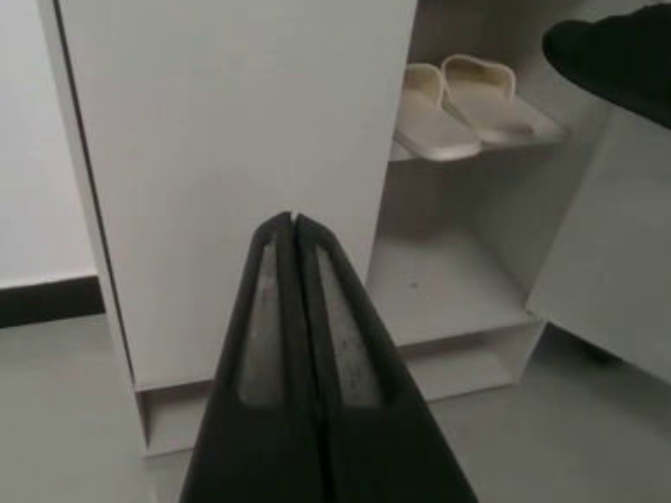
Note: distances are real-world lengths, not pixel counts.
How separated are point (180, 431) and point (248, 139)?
45.8 cm

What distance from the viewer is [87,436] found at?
751 mm

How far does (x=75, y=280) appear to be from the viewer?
0.86m

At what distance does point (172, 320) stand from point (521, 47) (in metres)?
0.57

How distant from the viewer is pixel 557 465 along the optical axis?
0.83 meters

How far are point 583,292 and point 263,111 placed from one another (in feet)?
1.56

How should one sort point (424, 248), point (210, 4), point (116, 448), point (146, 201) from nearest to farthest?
1. point (210, 4)
2. point (146, 201)
3. point (116, 448)
4. point (424, 248)

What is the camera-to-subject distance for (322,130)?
1.661 feet

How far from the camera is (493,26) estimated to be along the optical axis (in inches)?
32.59

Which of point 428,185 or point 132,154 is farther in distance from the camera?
point 428,185

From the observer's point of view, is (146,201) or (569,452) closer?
(146,201)

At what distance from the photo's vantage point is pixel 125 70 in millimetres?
404

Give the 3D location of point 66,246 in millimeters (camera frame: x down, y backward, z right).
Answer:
(-9, -825, -416)

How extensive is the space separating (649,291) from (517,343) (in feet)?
0.74

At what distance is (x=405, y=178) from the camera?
99.7cm

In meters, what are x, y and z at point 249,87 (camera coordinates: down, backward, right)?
(-0.133, -0.454, -0.070)

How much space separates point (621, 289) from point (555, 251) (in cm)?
8.8

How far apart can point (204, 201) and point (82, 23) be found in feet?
0.59

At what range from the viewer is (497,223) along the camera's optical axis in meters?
0.88

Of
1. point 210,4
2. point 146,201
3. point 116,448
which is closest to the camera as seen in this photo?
point 210,4

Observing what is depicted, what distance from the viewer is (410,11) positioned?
0.47 m

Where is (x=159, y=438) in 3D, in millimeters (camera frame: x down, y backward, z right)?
(254, -740, -239)
